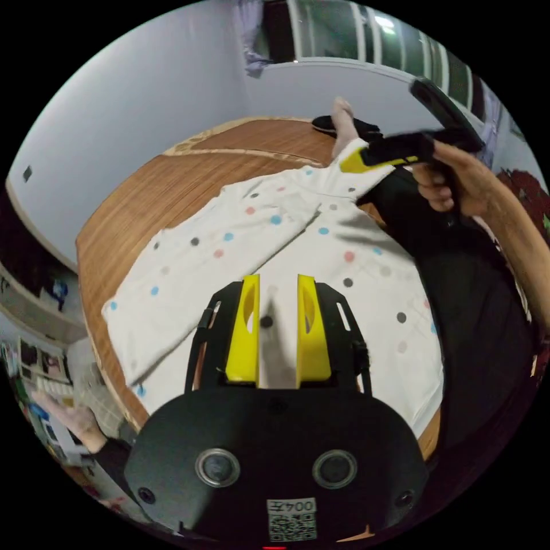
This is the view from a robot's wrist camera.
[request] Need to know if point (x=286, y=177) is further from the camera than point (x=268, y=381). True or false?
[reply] True.
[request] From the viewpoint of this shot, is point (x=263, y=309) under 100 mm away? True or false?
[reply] False.
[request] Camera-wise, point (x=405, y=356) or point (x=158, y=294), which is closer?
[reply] Point (x=405, y=356).
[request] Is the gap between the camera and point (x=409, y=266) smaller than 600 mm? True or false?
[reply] True.
